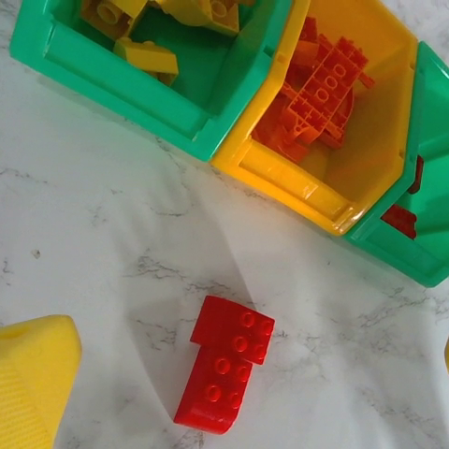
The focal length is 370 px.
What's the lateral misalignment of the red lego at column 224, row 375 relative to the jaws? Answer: Around 2.3 cm left.
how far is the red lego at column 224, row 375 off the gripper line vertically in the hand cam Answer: Estimate: 11.8 cm down.
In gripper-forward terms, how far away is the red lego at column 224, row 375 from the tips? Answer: Around 8.0 cm to go.
